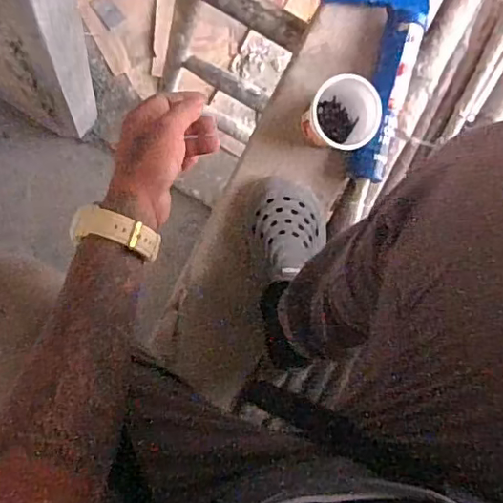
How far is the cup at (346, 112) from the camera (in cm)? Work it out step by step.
Opposite edges: (301, 117), (382, 117)
Real size ≈ 11.2 cm
Apparent size = 382 - 301 = 81 px
Focal length ≈ 550 px
Depth = focal length · real size / apparent size = 550 · 11.2 / 81 = 76.0 cm
